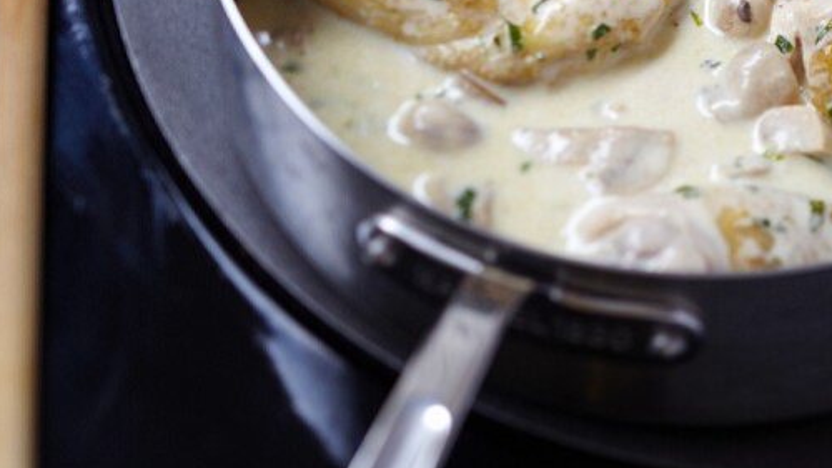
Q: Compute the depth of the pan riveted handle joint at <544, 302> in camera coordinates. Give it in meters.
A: 0.673 m or so.
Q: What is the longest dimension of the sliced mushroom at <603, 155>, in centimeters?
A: close to 3.9 cm
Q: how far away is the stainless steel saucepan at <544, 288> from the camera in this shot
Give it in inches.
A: Estimated at 26.3 in.
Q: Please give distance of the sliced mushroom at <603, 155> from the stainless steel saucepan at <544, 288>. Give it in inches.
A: I get 3.2 in.
